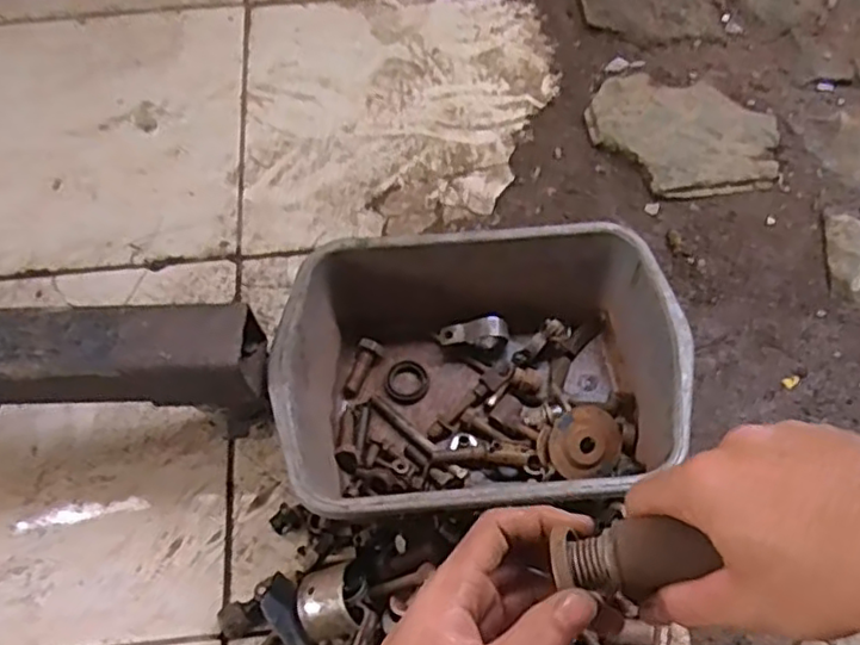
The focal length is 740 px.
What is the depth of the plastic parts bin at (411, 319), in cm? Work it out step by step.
Endpoints: (267, 385), (695, 355)
Actual span ≈ 38.9 cm
Apparent span = √((695 - 267)² + (385 - 355)²) = 429 px
Depth = focal length × actual span / apparent span = 740 × 38.9 / 429 = 67.1 cm
